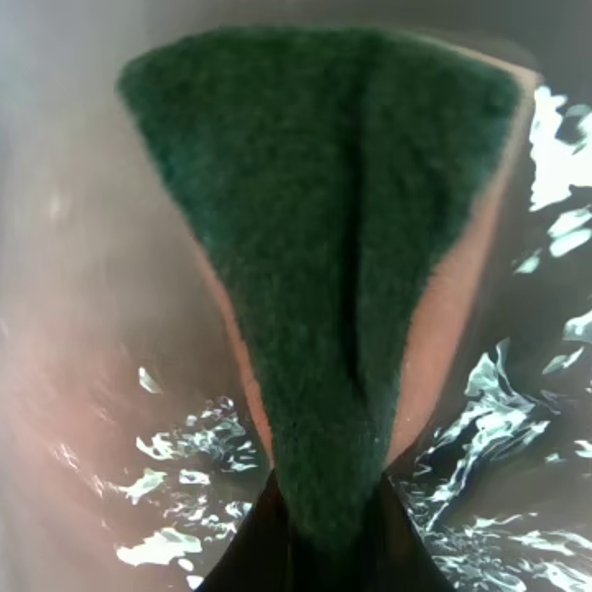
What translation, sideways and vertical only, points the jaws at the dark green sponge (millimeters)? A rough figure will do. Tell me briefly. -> Translate 1 millimetre to the right and 59 millimetres up.
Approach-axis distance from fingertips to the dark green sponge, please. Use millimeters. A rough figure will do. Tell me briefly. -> That'd be 14 millimetres.
